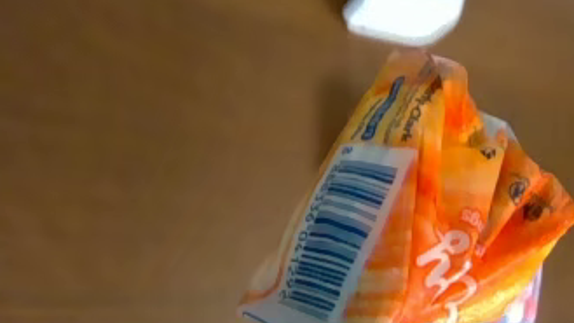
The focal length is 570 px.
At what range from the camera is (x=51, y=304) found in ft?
1.335

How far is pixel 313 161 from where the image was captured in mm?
485

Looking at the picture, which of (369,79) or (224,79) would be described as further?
(369,79)

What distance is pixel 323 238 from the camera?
9.9cm

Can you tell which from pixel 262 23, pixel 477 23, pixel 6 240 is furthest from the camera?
pixel 477 23

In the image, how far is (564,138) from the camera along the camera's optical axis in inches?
23.24

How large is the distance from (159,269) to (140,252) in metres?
0.019

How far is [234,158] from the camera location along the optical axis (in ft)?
1.513

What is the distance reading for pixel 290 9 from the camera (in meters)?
0.489

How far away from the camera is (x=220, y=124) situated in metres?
0.460

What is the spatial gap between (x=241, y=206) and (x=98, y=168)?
110 mm

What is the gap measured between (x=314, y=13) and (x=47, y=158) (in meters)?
0.244

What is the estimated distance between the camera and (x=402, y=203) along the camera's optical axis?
0.320ft

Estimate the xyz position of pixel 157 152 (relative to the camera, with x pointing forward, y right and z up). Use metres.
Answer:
(0.441, -0.096, 0.007)

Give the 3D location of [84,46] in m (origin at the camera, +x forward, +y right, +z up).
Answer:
(0.430, -0.146, 0.084)

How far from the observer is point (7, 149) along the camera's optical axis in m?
0.407

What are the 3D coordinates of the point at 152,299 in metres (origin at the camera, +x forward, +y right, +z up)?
(0.430, -0.097, -0.101)

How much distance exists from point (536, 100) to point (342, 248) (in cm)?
55.4

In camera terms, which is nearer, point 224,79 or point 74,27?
point 74,27

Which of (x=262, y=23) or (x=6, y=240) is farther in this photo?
(x=262, y=23)

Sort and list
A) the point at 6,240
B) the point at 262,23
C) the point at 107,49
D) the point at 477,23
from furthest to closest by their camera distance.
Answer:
1. the point at 477,23
2. the point at 262,23
3. the point at 107,49
4. the point at 6,240

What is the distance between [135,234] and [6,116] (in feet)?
0.390

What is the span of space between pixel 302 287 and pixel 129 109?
0.367 metres
